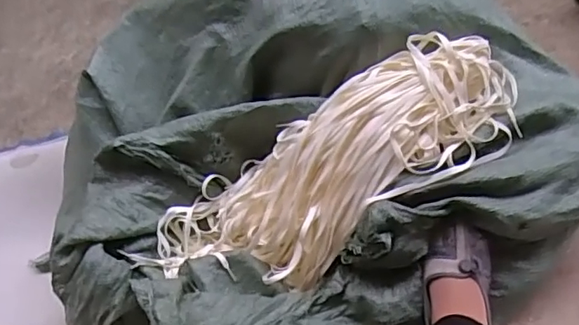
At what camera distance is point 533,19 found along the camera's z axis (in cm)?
126.0

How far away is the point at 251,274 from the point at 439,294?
0.249 meters

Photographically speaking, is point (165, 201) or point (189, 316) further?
point (165, 201)

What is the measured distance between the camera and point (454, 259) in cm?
68.9

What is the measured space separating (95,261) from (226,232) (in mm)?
188

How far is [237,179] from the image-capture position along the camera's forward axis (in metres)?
0.830

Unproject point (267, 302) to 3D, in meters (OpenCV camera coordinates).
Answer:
(-0.030, 0.185, 0.718)

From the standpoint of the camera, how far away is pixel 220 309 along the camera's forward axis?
697 mm

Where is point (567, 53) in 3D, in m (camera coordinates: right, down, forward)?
(0.584, -0.229, 1.163)

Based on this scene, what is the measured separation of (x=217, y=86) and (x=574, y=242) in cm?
59.6

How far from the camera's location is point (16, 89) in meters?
1.239

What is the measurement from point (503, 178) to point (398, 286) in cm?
19.0

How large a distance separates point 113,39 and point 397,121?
1.545 ft

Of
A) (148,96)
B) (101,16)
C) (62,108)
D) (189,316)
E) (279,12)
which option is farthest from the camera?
(101,16)

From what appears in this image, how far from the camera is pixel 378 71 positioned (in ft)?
2.447

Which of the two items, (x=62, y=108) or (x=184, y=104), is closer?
(x=184, y=104)

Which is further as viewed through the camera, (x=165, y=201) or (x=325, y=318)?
(x=165, y=201)

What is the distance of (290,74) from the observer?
787 millimetres

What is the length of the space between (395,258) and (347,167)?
131 millimetres

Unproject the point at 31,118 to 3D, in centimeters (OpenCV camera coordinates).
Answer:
(-55.7, -9.5, 117.1)

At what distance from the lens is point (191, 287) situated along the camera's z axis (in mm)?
713

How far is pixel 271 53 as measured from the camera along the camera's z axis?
0.786 meters

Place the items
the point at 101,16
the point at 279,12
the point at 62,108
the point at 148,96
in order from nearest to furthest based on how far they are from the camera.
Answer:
the point at 279,12 → the point at 148,96 → the point at 62,108 → the point at 101,16
